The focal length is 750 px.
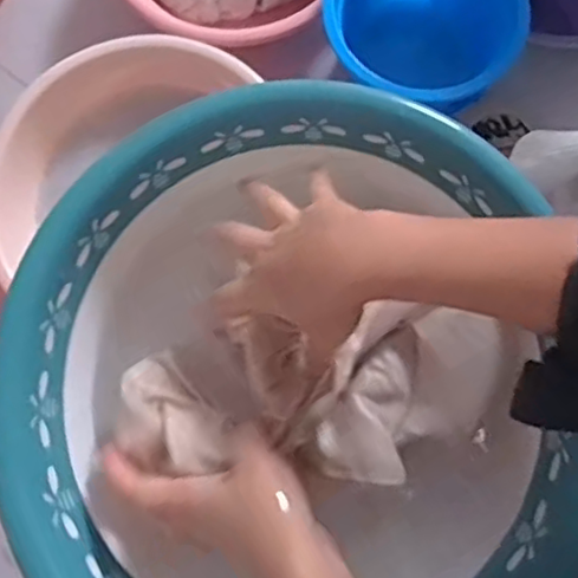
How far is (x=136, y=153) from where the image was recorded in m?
0.486

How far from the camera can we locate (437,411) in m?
0.505

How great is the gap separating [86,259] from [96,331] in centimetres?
6.5

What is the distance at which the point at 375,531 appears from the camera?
523mm

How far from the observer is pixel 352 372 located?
49.6 centimetres

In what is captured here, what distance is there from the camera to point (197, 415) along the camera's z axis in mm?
492

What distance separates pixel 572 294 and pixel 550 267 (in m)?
0.015

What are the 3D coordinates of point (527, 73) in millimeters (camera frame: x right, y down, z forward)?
(274, -247, 825)

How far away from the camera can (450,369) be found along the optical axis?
50.1cm

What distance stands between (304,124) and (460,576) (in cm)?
30.6

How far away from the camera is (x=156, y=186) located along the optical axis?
0.517 m

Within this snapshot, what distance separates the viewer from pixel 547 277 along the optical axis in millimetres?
350

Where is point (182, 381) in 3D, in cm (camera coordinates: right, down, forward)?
(-7.1, 5.7, 52.2)

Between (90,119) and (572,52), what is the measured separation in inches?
21.72

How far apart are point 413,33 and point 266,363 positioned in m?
0.553

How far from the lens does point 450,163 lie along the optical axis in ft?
1.592

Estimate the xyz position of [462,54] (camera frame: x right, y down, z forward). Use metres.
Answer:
(0.209, -0.282, 0.863)
